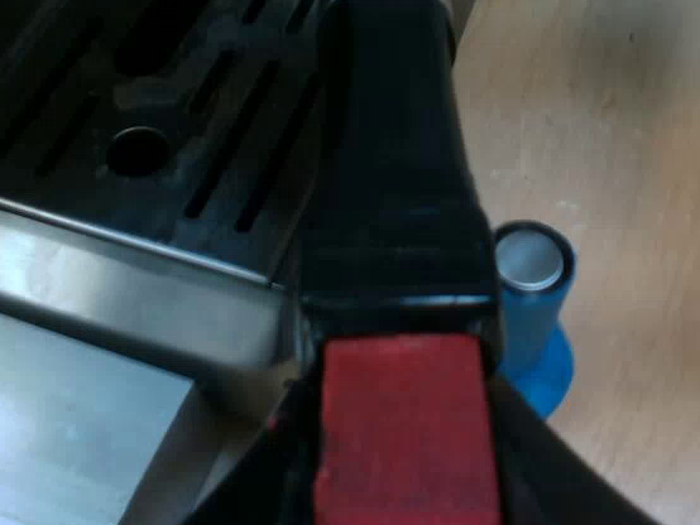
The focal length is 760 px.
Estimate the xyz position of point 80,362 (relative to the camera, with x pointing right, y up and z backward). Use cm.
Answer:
(-7.1, -2.6, -20.4)

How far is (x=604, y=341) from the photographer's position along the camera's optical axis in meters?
0.262

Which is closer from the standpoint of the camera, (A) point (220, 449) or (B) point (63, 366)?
(B) point (63, 366)

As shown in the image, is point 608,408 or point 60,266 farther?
point 608,408

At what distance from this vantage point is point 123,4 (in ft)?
0.882

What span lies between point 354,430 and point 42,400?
0.452ft

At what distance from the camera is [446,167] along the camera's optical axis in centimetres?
11.3

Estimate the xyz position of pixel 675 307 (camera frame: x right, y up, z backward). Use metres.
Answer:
(0.114, -0.016, -0.268)

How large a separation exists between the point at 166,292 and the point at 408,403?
0.449 feet

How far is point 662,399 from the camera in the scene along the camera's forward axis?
250 mm

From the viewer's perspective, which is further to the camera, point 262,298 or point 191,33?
point 191,33

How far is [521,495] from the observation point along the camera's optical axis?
0.083m

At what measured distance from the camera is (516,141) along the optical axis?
0.307 meters

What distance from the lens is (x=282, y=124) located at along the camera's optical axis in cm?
24.0

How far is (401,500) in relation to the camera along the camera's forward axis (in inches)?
3.15

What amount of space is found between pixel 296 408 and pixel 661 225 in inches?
8.76

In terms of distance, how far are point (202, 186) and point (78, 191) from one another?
0.117ft
